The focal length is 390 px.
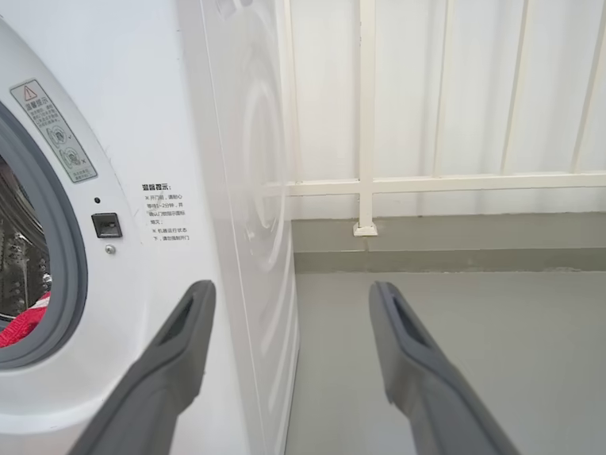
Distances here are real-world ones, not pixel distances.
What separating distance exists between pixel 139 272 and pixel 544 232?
4.124 ft

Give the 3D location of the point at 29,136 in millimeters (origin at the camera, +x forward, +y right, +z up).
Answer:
(306, -221, 74)

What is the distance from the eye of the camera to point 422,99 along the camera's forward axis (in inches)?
47.44

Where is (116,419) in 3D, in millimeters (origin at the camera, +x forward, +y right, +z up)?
(62, -32, -33)

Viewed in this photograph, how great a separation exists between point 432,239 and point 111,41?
3.651 feet

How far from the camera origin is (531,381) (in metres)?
0.756

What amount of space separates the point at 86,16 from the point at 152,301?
0.700 feet

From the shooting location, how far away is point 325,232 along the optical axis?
131.4 cm

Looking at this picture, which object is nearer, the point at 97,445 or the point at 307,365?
the point at 97,445

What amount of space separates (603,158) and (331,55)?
0.866 m

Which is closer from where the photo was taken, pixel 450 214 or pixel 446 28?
pixel 446 28

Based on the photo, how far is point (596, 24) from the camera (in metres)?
1.082

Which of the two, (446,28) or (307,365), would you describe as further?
(446,28)

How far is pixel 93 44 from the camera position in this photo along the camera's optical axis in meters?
0.255

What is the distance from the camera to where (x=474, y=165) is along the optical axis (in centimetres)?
125.3

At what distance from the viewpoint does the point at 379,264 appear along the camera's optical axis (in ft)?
3.884

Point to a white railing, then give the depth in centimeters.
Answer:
[487,180], 121.7 centimeters

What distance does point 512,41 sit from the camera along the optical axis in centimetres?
112.6
